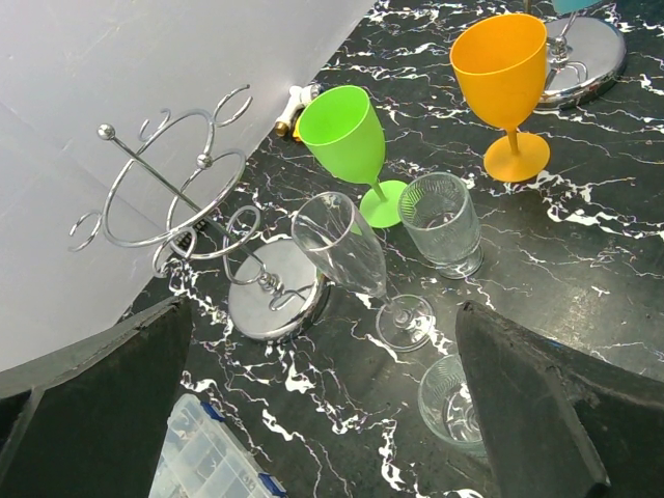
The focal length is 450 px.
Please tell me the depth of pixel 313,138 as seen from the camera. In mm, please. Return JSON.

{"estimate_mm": 491}

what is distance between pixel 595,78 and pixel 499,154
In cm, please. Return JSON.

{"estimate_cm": 13.9}

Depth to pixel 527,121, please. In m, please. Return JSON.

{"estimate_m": 0.562}

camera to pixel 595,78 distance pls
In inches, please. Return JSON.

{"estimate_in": 21.0}

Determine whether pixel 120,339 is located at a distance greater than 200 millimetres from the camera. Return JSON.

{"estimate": false}

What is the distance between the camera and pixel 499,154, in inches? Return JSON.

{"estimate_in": 21.8}

